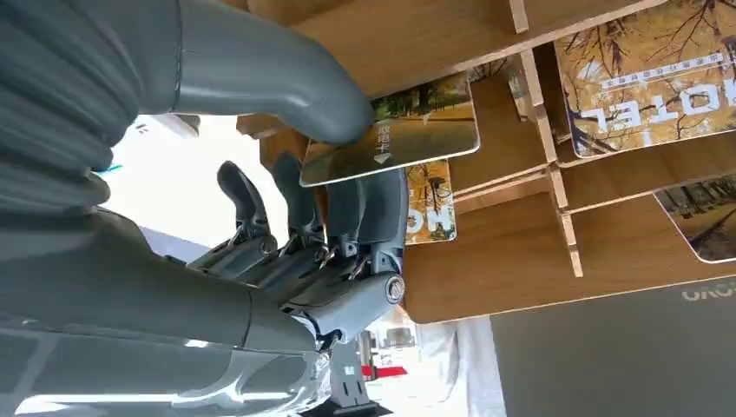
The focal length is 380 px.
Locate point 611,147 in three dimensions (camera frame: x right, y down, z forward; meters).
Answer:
(0.080, -0.021, 0.123)

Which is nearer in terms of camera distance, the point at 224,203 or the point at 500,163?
the point at 500,163

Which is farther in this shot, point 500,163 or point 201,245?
point 201,245

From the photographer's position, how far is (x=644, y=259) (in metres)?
0.181

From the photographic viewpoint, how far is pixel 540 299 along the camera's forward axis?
0.197m

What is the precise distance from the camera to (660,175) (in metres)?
0.146

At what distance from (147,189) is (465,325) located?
1.573 ft

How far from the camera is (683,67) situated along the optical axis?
0.114 metres

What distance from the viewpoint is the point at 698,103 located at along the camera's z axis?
0.113 meters

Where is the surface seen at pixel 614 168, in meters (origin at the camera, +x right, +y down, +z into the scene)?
(0.102, -0.018, 0.155)

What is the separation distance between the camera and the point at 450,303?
0.220m

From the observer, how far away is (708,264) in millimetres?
168

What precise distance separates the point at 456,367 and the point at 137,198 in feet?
1.570

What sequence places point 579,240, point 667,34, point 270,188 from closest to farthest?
point 667,34, point 579,240, point 270,188

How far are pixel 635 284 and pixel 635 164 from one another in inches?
2.53

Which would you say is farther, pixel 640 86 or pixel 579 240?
pixel 579 240

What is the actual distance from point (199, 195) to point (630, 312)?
37.3 centimetres

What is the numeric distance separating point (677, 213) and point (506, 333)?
22.0cm

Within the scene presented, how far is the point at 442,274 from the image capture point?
0.229 m

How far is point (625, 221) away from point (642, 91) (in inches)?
3.76

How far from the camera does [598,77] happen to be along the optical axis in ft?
0.405

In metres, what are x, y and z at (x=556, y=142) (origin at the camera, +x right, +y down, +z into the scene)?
(0.071, -0.026, 0.140)

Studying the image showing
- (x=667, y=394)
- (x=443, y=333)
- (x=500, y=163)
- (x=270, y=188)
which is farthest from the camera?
(x=443, y=333)
